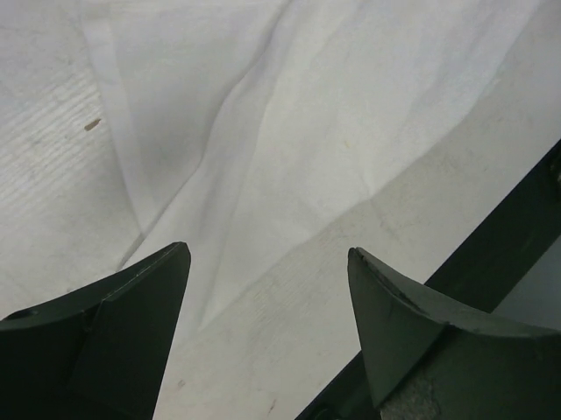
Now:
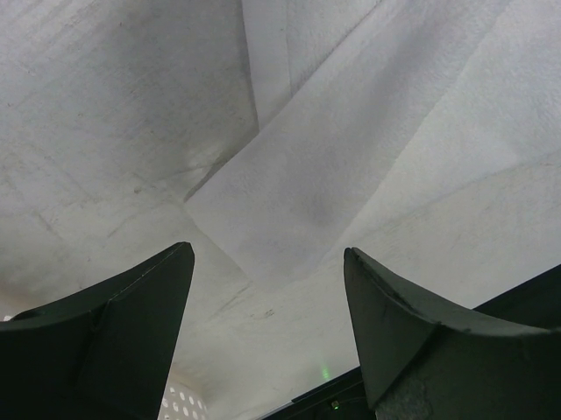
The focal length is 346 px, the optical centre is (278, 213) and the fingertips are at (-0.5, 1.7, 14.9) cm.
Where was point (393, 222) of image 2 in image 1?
[254, 290]
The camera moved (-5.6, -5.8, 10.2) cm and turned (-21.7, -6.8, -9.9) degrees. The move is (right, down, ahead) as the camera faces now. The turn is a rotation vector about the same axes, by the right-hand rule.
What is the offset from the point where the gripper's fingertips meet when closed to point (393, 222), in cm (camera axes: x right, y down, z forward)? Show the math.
In image 1: (254, 290)
Lens distortion: small
With the camera's turn undone = (254, 290) rotated by (21.7, 6.8, 9.9) degrees = (294, 156)
Parallax in x = 294 - 393 = -99 px
Pixels from centre = 294 - 278 = 16 px
Depth = (focal length * move right - pixels from centre * move ahead) / parallax = (346 * (-5.6) - 16 * 10.2) / (-99) = (-1937.6 - 163.2) / (-99) = -2100.8 / (-99) = 21.2 cm
Right of the camera = (x - centre x) * depth / focal length = (393 - 278) * 21.2 / 346 = 7.0 cm
Down from the camera = (y - centre y) * depth / focal length = (222 - 213) * 21.2 / 346 = 0.6 cm
Offset = (right, down, depth) - fingertips = (7.0, 0.6, 21.2) - (-0.5, 1.7, 14.9) = (7.5, -1.1, 6.3) cm
Between the fingers? no
